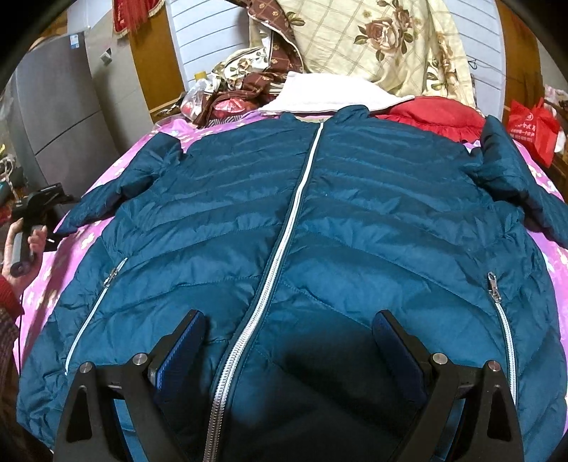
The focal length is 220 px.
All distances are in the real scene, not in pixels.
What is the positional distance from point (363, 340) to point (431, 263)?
7.3 cm

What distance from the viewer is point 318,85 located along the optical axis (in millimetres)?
515

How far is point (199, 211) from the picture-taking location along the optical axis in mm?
216

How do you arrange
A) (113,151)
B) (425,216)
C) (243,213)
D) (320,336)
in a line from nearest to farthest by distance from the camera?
(320,336)
(425,216)
(243,213)
(113,151)

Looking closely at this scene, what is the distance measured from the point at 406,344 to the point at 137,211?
1.016ft

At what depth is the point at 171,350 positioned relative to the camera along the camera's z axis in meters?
0.074

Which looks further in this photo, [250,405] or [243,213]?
[243,213]

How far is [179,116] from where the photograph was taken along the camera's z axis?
74.7cm

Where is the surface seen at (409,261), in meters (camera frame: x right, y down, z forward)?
(0.083, 0.006, 0.131)

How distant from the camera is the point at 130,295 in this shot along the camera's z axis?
5.86 inches

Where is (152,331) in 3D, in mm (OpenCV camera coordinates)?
(-88, 53, 118)

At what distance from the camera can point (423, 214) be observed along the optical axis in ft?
0.521

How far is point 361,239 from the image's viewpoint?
6.01 inches

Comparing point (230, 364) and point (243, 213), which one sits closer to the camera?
point (230, 364)

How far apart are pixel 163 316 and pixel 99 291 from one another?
0.414 ft

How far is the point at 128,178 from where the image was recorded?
0.275 meters

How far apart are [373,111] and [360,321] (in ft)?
1.825

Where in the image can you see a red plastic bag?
(533, 128)
